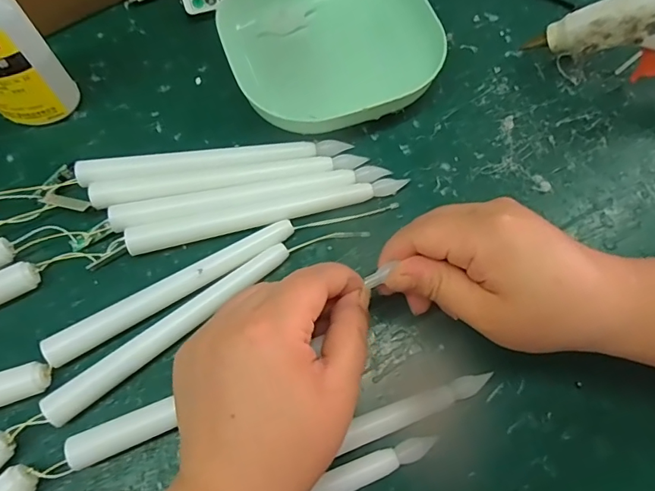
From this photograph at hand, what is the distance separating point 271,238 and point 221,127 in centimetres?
9.8

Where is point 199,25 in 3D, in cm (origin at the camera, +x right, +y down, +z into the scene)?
(-9.8, -16.9, 36.1)

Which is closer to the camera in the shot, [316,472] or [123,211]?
[316,472]

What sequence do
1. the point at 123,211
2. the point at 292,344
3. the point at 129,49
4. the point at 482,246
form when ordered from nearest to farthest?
the point at 292,344 < the point at 482,246 < the point at 123,211 < the point at 129,49

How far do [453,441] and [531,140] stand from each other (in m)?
0.203

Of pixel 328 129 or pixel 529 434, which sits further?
pixel 328 129

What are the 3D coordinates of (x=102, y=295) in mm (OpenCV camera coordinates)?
(-136, 30, 285)

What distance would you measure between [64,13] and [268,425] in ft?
1.181

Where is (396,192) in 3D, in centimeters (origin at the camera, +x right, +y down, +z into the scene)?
(4.4, -3.4, 30.5)

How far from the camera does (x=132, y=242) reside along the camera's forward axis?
0.283 m

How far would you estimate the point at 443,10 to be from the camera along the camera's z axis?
0.371m

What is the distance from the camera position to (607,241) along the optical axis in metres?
0.294

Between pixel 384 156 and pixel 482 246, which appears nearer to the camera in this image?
pixel 482 246

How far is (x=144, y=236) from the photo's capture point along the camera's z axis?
28.5 centimetres

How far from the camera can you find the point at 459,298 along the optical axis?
0.229 m

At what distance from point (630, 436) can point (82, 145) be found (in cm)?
38.0

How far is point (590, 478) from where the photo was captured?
0.805 feet

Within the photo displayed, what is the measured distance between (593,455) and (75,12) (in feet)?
1.521

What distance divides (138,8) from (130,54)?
0.147 ft

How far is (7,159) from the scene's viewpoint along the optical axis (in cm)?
32.5

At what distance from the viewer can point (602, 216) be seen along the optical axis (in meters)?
0.300

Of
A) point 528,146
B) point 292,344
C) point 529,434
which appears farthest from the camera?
point 528,146

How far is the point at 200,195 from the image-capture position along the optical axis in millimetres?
298
